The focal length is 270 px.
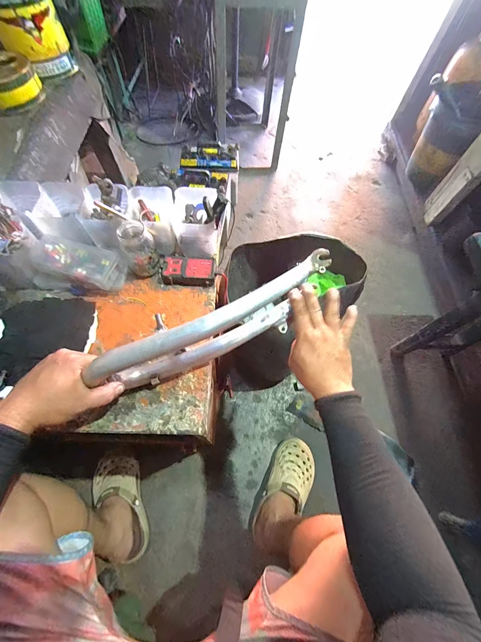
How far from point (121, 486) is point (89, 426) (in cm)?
40.8

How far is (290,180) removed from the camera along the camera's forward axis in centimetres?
145.1

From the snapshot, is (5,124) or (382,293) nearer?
(5,124)

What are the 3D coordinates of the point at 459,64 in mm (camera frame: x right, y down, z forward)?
(951, -1114, 1181)

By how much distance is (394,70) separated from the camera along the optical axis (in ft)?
5.037

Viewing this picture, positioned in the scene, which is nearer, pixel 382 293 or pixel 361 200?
pixel 382 293

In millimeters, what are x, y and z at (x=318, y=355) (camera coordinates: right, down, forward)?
(120, 53, 416)

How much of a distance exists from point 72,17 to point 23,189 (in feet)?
2.791

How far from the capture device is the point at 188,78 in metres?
1.301

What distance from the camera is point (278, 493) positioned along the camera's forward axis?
0.725 meters

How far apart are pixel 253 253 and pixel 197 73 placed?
119.9 centimetres

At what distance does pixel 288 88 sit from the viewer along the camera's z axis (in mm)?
1176

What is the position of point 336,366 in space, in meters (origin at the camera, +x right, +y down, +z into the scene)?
(0.145, 0.069, 0.408)

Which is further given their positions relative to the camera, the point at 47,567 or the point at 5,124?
the point at 5,124

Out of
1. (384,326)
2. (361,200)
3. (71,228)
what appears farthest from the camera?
(361,200)

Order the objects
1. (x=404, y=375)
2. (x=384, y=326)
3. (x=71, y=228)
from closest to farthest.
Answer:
(x=71, y=228) < (x=404, y=375) < (x=384, y=326)

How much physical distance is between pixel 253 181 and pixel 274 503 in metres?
1.416

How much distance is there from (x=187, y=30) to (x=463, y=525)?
2212 mm

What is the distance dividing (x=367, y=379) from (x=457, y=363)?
33.4 centimetres

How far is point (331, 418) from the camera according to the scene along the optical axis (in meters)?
0.387

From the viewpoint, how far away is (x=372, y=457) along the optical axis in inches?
13.22

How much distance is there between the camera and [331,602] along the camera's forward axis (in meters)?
0.340

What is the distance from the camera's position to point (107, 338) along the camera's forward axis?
505mm
